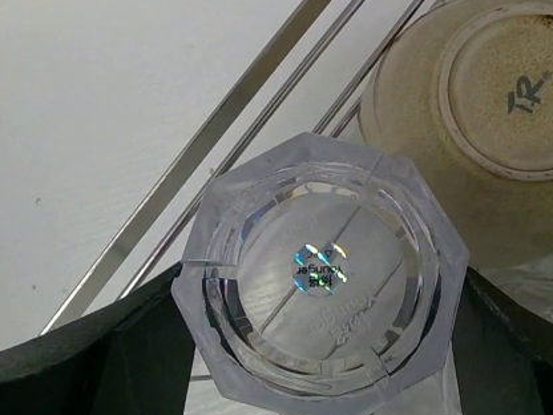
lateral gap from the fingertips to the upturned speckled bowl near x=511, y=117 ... right by 2.3 in
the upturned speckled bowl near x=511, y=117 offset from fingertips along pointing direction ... 2.0 in
